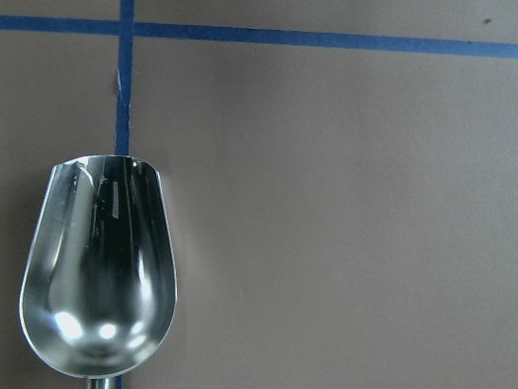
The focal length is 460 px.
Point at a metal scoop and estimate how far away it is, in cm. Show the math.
Pixel: (97, 297)
Edge pixels: (20, 296), (167, 329)
Size in pixels = sqrt((167 - 20)^2 + (329 - 296)^2) = 151 px
Actual size: about 9.6 cm
Depth = focal length * actual size / size in pixels = 460 * 9.6 / 151 = 29.2 cm
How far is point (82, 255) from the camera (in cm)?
30.4
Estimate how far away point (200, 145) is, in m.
0.332
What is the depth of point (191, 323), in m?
0.339
